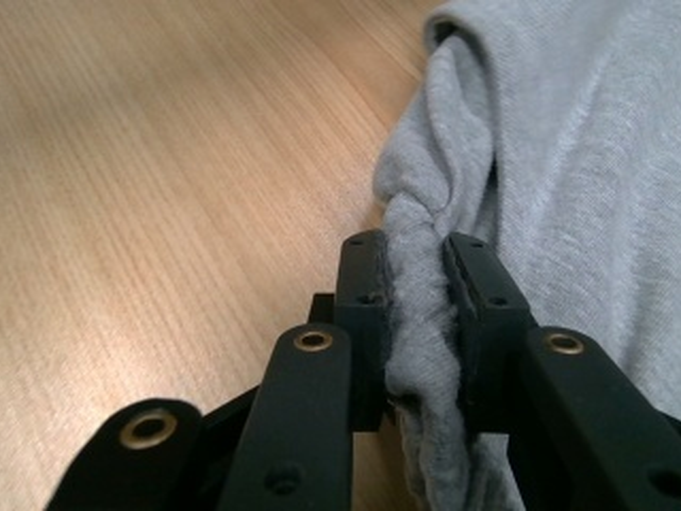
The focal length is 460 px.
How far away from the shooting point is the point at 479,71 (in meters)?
0.145

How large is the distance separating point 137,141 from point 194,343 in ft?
0.213

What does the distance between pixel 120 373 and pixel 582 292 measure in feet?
0.360

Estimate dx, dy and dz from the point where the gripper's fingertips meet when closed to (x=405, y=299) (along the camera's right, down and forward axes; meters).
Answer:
(-0.004, 0.002, -0.017)

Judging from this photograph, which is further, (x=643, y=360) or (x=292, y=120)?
(x=292, y=120)

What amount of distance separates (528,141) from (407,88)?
0.151ft

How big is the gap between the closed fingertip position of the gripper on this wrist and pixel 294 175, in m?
0.049

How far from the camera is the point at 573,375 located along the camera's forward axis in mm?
64

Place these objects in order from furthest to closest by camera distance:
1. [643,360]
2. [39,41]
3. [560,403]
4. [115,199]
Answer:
[39,41], [115,199], [643,360], [560,403]

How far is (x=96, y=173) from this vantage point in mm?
133

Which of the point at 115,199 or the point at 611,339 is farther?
the point at 115,199

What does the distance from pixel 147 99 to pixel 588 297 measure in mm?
138

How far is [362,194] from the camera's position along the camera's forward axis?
128 millimetres

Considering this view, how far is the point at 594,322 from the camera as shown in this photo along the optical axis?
0.341ft

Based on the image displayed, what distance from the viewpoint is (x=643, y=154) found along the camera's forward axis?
0.148m

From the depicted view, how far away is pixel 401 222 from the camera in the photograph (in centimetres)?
10.7

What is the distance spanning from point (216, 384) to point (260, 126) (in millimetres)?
78

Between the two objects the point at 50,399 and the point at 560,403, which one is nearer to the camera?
the point at 560,403

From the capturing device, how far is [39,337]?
11.1cm

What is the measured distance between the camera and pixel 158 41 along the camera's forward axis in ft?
0.519

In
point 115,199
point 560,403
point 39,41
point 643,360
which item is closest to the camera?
point 560,403

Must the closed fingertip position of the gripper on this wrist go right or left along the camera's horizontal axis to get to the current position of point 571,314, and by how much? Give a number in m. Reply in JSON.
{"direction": "right", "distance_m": 0.038}

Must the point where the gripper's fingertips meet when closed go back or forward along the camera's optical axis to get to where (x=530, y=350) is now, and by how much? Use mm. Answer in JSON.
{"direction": "back", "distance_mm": 41}

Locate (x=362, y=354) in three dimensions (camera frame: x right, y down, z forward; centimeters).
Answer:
(0.4, 1.8, 8.3)

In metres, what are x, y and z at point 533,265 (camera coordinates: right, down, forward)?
(0.049, 0.002, 0.114)

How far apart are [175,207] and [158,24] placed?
0.248 ft

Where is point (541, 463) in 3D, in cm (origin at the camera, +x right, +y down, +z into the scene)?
(2.9, 2.9, 6.3)
